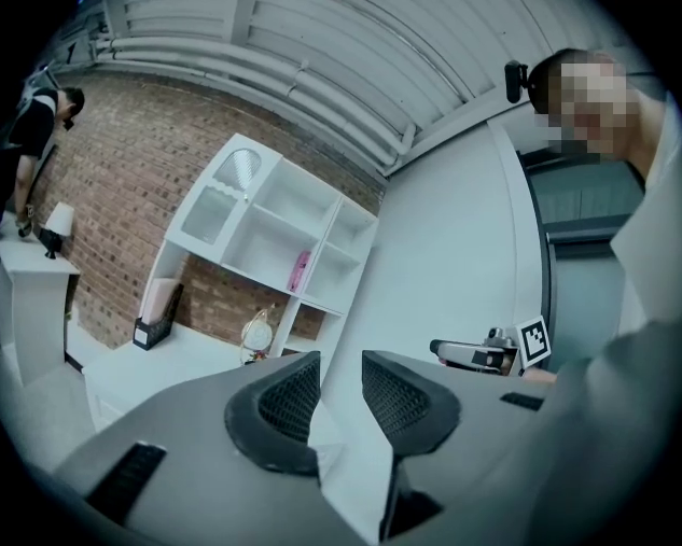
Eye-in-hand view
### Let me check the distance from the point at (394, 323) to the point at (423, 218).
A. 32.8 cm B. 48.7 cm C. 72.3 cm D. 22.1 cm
C.

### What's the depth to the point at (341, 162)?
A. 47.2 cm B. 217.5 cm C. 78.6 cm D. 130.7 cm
D.

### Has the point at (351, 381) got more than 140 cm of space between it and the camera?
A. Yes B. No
B.

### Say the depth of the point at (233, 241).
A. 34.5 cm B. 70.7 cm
B.

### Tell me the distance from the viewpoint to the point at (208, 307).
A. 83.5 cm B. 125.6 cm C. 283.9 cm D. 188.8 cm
A.

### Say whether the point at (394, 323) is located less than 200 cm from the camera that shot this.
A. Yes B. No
A.

